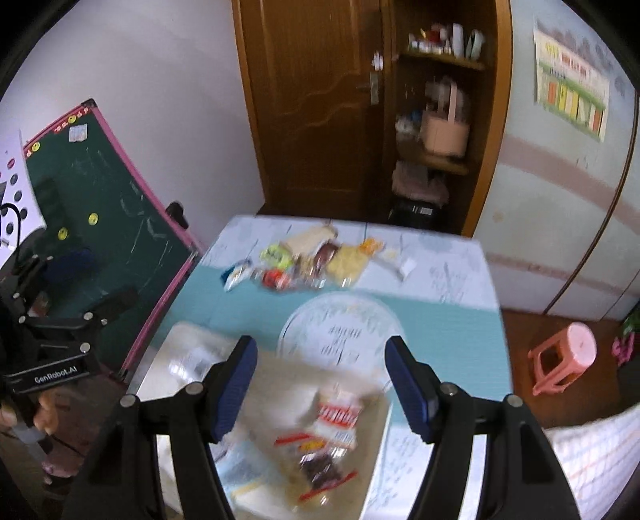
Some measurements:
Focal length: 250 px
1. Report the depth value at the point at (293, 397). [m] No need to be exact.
0.32 m
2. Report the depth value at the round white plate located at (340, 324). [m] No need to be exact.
0.40 m
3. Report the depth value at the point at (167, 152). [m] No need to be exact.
0.81 m
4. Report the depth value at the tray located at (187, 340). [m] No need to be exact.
0.32 m
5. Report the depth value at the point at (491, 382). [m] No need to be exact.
0.29 m
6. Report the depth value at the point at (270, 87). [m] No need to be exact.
1.14 m
